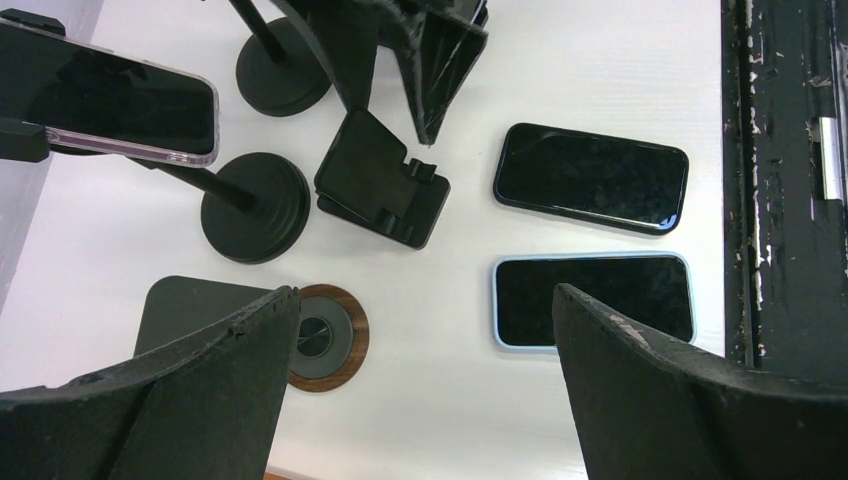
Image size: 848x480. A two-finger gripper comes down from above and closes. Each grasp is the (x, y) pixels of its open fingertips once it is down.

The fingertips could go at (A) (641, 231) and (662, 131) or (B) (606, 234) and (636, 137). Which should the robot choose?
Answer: B

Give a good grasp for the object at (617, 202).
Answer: [[575, 228], [595, 130]]

